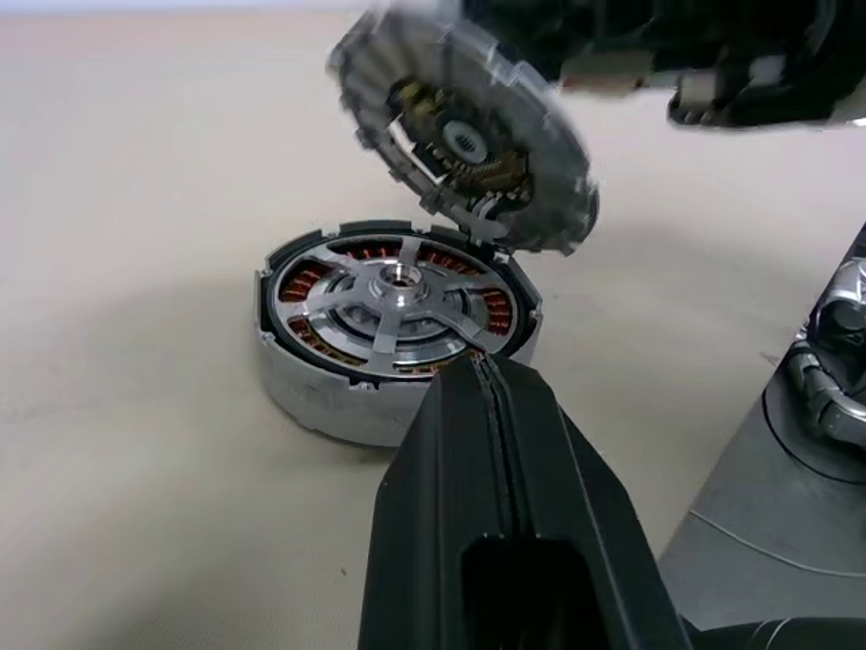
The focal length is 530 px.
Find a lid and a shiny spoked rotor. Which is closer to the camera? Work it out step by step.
Lid: at (467, 127), depth ~ 12.6 cm
Shiny spoked rotor: at (374, 305), depth ~ 17.0 cm
Compare the depths: 12.6 < 17.0
Closer: lid
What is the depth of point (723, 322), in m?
0.231
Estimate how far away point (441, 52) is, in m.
0.112
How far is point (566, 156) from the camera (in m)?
0.116
